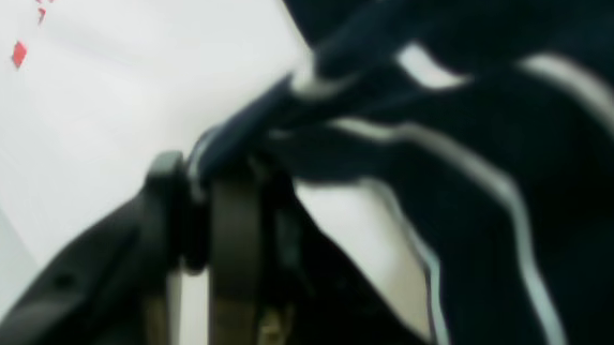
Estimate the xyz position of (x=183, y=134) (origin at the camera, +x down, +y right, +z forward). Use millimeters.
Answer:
(-14, -47, 216)

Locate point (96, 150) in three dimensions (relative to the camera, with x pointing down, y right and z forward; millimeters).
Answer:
(-11, -102, 272)

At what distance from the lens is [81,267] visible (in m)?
0.082

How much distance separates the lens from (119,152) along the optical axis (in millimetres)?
257

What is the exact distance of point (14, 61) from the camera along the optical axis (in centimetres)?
28.6

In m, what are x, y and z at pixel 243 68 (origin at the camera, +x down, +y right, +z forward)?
(-0.032, -0.020, 0.181)

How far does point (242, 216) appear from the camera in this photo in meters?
0.090

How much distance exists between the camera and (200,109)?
0.665 ft

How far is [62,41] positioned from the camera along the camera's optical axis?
0.246m

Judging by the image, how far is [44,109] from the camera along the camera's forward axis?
291mm

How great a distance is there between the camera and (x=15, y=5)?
0.260 metres

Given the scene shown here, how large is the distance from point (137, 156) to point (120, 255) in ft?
0.556

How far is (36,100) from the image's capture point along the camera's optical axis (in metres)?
0.291
